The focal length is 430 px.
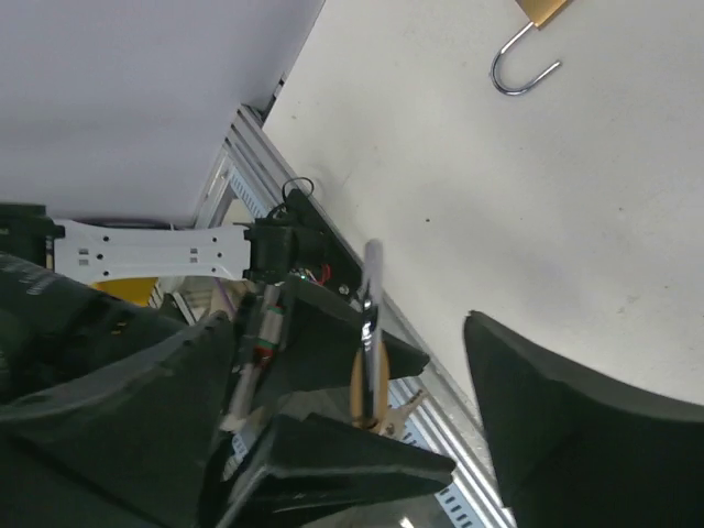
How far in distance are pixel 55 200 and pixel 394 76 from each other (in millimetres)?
577

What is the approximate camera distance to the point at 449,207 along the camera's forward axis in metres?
0.497

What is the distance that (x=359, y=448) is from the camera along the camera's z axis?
158 mm

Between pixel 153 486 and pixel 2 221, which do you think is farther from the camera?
pixel 2 221

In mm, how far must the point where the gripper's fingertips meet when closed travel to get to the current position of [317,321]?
64

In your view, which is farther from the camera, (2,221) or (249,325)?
(2,221)

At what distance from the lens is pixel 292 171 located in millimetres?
674

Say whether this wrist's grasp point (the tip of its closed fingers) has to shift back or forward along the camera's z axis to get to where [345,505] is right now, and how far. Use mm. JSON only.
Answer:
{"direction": "forward", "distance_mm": 27}

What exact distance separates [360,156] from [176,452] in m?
0.515

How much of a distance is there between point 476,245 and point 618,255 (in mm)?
138

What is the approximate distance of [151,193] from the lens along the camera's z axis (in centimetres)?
79.3

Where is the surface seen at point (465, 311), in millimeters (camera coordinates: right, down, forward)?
(128, 51, 490)

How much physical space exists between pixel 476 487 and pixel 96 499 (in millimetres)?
510

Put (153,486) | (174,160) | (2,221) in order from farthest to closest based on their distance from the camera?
(174,160) → (2,221) → (153,486)

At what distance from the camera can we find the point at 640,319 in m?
0.377

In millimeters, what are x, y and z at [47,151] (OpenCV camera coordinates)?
(-454, -172, 629)

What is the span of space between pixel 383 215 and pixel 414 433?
0.286 metres

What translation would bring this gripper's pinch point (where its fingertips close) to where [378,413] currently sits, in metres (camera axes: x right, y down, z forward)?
(0.012, 0.045, 0.033)

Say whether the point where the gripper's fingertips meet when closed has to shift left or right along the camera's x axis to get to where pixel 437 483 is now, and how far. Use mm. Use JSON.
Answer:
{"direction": "right", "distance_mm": 35}

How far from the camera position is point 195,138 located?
2.488ft

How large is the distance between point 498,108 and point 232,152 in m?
0.500

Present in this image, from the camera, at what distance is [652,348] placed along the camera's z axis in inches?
14.67

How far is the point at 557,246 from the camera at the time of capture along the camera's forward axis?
0.420 metres

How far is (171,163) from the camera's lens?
0.770 meters

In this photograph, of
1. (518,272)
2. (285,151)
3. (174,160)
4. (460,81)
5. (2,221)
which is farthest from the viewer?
(174,160)

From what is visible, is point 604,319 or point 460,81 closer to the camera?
point 604,319

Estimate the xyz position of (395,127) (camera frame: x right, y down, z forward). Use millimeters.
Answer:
(53, -177, 540)
